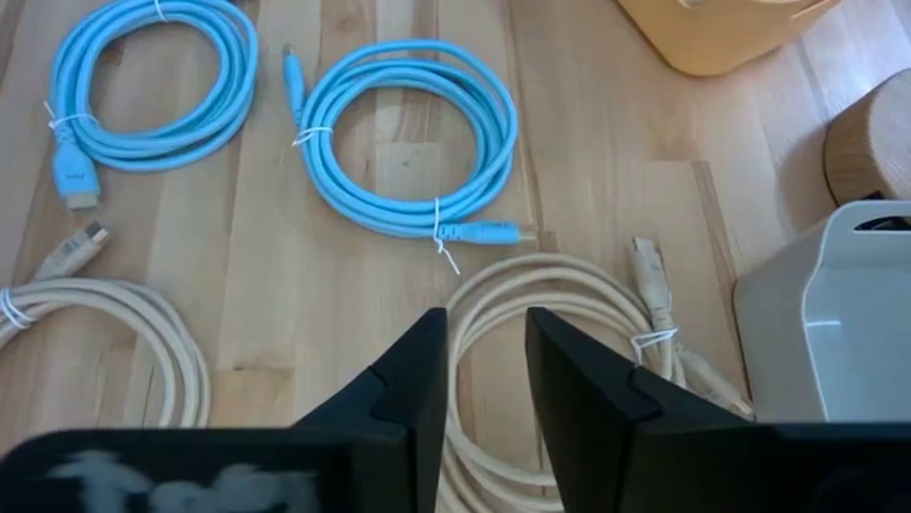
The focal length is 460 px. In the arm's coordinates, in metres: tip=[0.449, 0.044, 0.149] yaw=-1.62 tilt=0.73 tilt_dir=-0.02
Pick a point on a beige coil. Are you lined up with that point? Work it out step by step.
Beige coil: at (604, 297)
Going straight down, the gripper lands at: (478, 389)
Gap right in the image ~ 0.076 m
Gap up in the image ~ 0.054 m
Image right, in the arm's axes = (cos(yaw), sin(yaw)) = (cos(-1.62), sin(-1.62)) = (-0.049, -0.999)
Image up, in the arm's axes = (-sin(yaw), cos(yaw)) = (0.999, -0.049)
Move = gap right * image right + gap up * image up = 0.076 * (-0.049, -0.999) + 0.054 * (0.999, -0.049) = (0.050, -0.079) m
Target = tip + move = (0.449, 0.044) + (0.050, -0.079) = (0.499, -0.035) m
Length of the move = sqrt(0.050**2 + (-0.079)**2) = 0.093 m
Lined up (within 0.02 m)? 0.093 >= 0.02, so no
